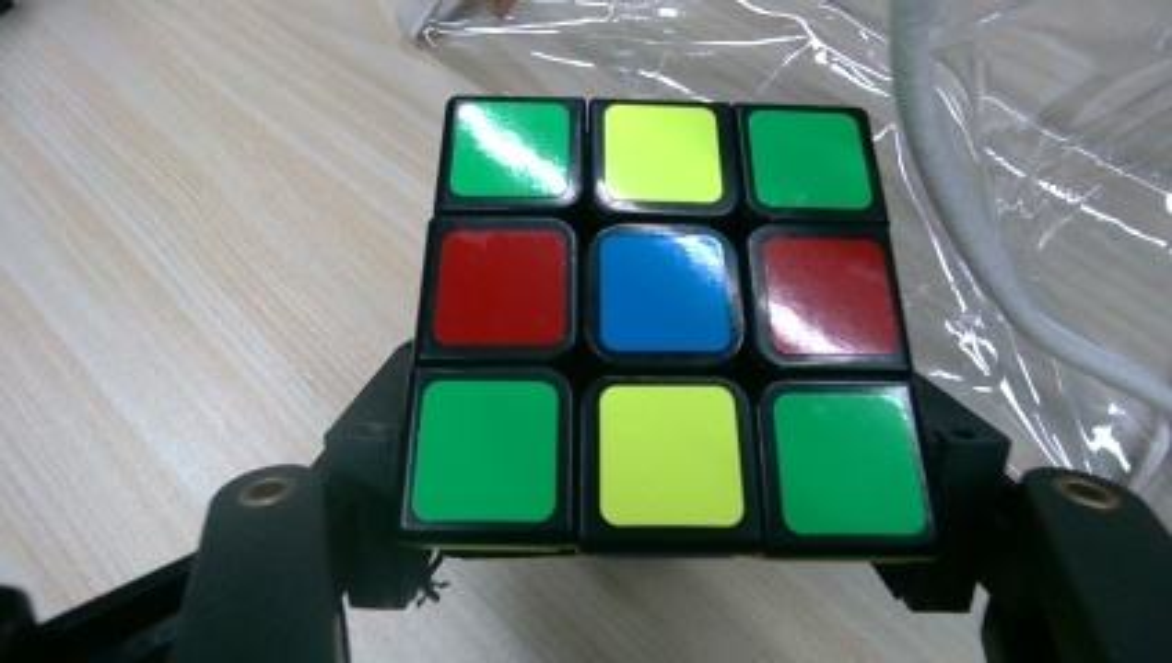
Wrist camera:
Could you tell me the width of the scrambled puzzle cube seen at (664, 319)? (in mm) A rough figure will do. 52
